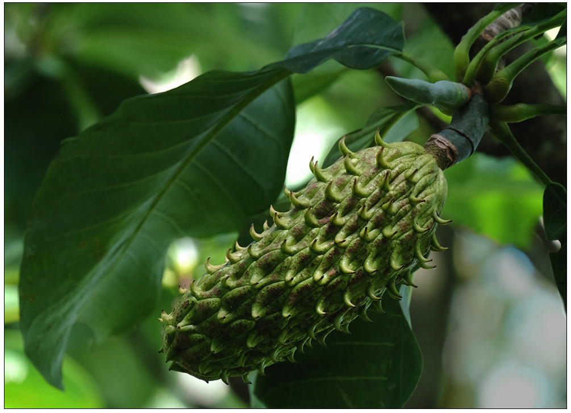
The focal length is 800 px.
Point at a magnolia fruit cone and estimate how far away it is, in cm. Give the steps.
Location: (312, 264)
Edge pixels: (173, 370), (438, 168)
Size in pixels = √((438 - 173)² + (370 - 168)²) = 333 px
Real size ≈ 10.5 cm
Depth = focal length × real size / size in pixels = 800 × 10.5 / 333 = 25.2 cm
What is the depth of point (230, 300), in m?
0.249
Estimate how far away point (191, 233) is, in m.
0.371
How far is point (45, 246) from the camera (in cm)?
33.5
